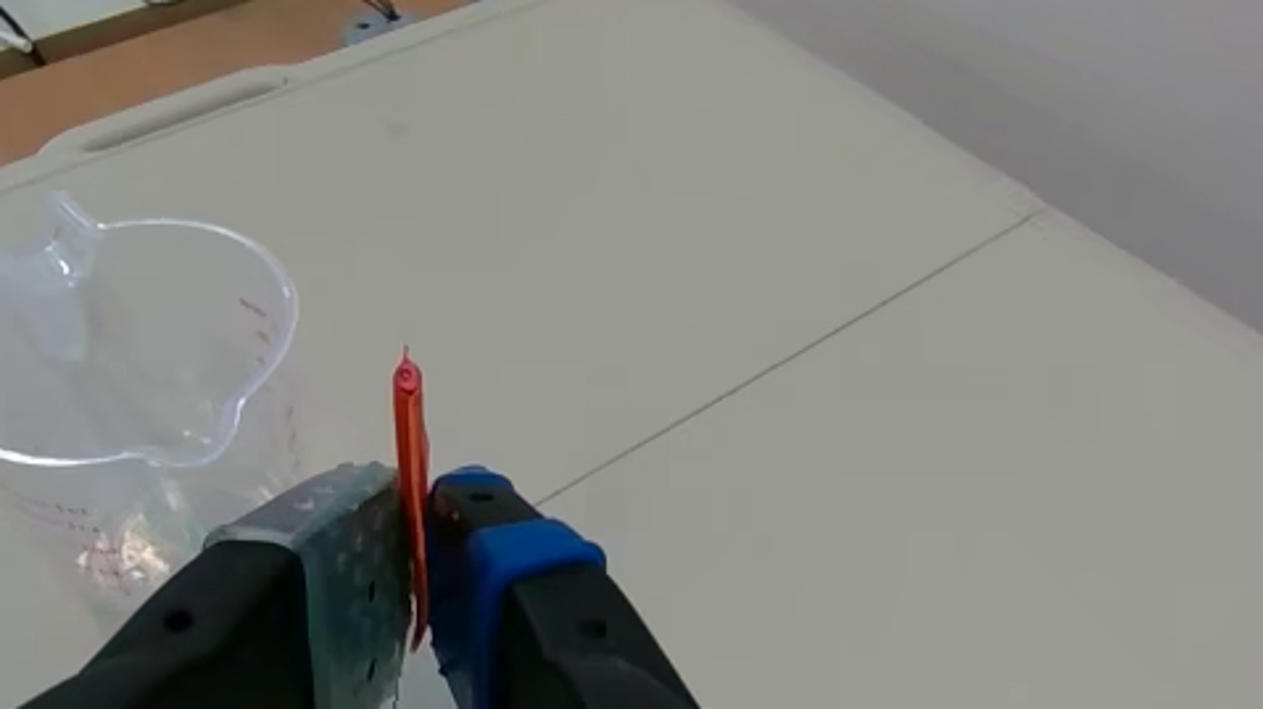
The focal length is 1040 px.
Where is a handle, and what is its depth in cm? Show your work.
Position in the image: (241, 88)
Opposite edges: (46, 155), (288, 71)
Size in the image = sqrt((288 - 46)^2 + (155 - 71)^2) = 256 px
Actual size: about 12.0 cm
Distance from the camera = focal length * actual size / size in the image = 1040 * 12.0 / 256 = 48.8 cm
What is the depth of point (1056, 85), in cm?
56.9
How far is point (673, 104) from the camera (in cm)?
48.6
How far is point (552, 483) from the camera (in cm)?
35.3
